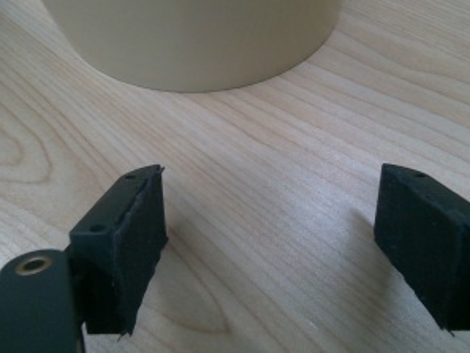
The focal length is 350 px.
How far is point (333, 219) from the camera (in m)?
0.108
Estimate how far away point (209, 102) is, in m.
0.132
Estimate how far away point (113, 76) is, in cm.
13.7
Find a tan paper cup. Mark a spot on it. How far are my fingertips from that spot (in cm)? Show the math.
Where the fingertips would meet: pixel (268, 182), depth ≈ 11.2 cm
Tan paper cup: pixel (178, 32), depth ≈ 11.0 cm
Forward = object depth − fingertip depth = 11.0 − 11.2 = -0.2 cm
Right of the fingertips ≈ -2.9 cm
Down from the fingertips ≈ -4.8 cm
Total distance = √(forward² + right² + down²) = √((-0.2)² + (-2.9)² + (-4.8)²) = 5.6 cm
